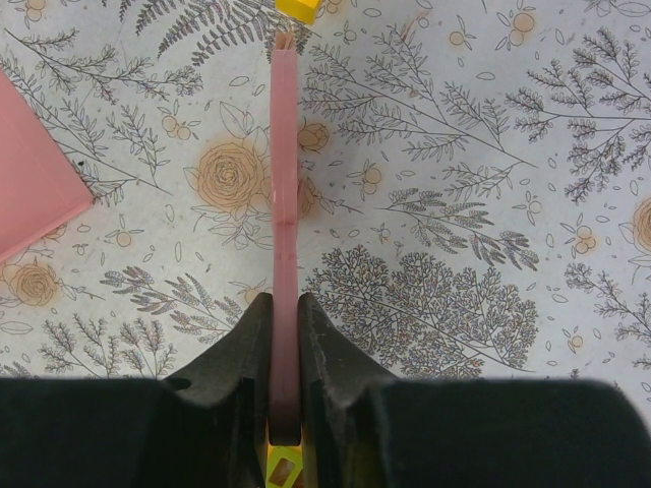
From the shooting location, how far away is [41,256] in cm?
26.0

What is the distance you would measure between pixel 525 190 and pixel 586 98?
68mm

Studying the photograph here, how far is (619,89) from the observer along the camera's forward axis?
0.290 metres

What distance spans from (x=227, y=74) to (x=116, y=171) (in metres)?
0.090

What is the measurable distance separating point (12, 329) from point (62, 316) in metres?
0.033

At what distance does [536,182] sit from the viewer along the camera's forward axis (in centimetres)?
28.9

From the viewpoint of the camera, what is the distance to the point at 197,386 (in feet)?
0.234

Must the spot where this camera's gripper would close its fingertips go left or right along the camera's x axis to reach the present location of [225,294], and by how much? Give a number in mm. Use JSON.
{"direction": "left", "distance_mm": 50}

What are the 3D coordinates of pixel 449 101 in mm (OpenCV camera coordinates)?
(75, -88, 279)

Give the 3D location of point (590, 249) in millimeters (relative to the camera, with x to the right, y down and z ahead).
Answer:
(170, 4, 297)

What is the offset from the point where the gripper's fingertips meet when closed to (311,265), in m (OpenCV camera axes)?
(0.004, -0.006, 0.130)

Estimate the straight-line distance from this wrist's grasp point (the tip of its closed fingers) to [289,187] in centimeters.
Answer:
3.9

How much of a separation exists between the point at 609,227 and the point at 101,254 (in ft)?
1.065

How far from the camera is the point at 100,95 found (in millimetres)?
255

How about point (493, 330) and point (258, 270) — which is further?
point (493, 330)

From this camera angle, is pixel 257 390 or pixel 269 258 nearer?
pixel 257 390

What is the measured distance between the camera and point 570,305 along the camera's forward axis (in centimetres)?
29.9

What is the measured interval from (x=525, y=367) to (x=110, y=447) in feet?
1.034

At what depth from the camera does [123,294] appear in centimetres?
26.7

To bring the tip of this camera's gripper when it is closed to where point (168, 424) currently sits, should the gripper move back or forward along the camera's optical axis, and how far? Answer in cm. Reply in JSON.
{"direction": "back", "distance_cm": 11.1}

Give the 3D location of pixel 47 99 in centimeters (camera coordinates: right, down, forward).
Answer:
(-16.9, -8.8, 25.2)

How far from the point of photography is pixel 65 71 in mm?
252

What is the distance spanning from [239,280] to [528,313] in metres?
0.189

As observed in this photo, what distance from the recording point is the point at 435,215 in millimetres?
284
